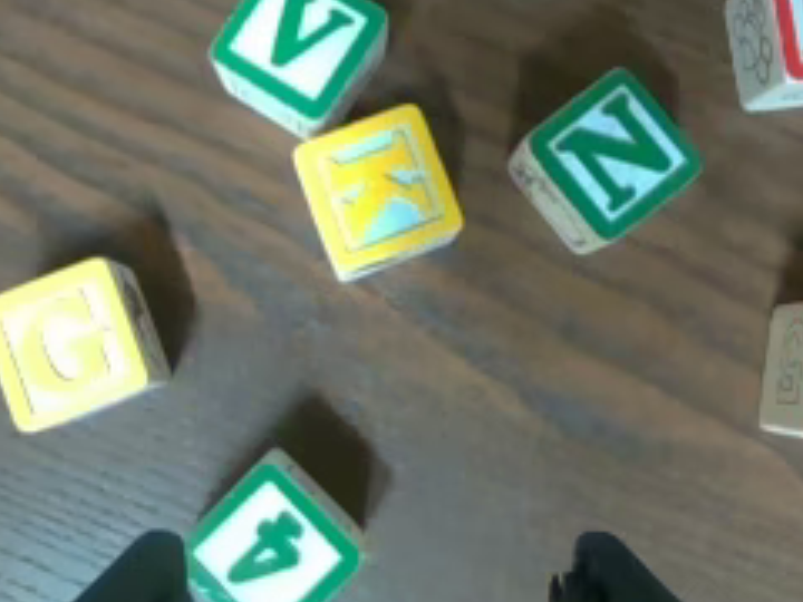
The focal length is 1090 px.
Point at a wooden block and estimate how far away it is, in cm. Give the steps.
Position in the image: (71, 332)
Endpoints: (47, 278), (97, 409)
Size in pixels = √((97 − 47)² + (409 − 278)²) = 140 px
Actual size ≈ 3.0 cm
Depth = focal length × actual size / size in pixels = 1090 × 3.0 / 140 = 23.4 cm
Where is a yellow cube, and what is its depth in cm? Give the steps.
Position in the image: (383, 205)
Endpoints: (352, 124), (404, 258)
Size in pixels = √((404 − 352)² + (258 − 124)²) = 144 px
Actual size ≈ 3.1 cm
Depth = focal length × actual size / size in pixels = 1090 × 3.1 / 144 = 23.5 cm
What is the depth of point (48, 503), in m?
0.258
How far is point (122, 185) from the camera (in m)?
0.268
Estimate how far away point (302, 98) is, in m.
0.241
